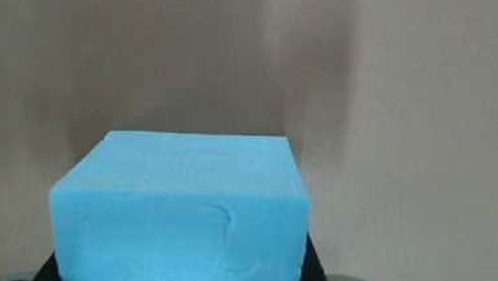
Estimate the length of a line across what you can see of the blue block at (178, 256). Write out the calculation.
Physical size ≈ 6.2 cm
Edge pixels: (57, 256), (303, 256)
Size in pixels = 303 − 57 = 246 px
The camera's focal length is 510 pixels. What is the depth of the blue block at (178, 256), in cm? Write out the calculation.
Depth = focal length × physical size ÷ size in pixels = 510 × 6.2 ÷ 246 = 12.9 cm
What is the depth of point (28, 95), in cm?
17.0
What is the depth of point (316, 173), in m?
0.177
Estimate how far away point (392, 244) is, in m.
0.183
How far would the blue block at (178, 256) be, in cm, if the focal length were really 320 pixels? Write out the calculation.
Depth = focal length × physical size ÷ size in pixels = 320 × 6.2 ÷ 246 = 8.1 cm
